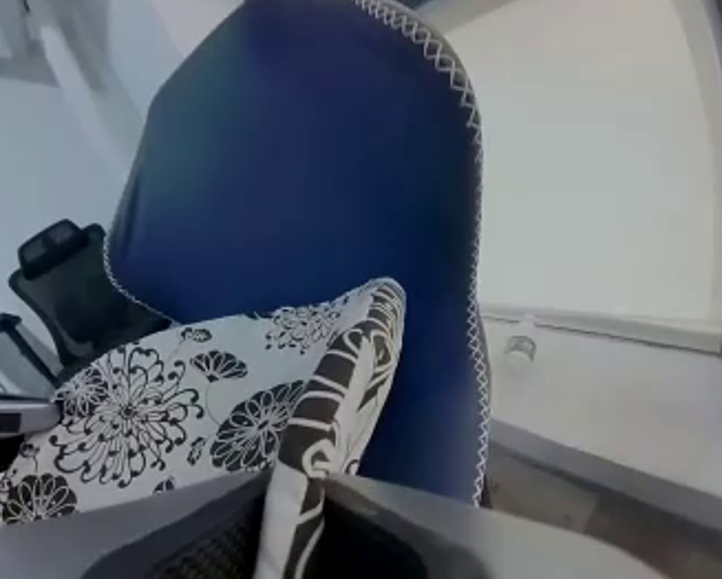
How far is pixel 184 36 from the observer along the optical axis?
632 mm

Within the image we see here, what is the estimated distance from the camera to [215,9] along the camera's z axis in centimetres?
66.5

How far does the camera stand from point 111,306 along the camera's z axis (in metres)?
1.130

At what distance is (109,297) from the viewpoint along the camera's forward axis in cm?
113.6

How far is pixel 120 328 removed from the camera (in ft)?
3.702

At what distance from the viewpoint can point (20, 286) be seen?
3.021 ft

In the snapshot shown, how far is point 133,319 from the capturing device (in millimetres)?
1171

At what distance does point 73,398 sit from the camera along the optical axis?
25.6cm

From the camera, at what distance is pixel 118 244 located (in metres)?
0.346
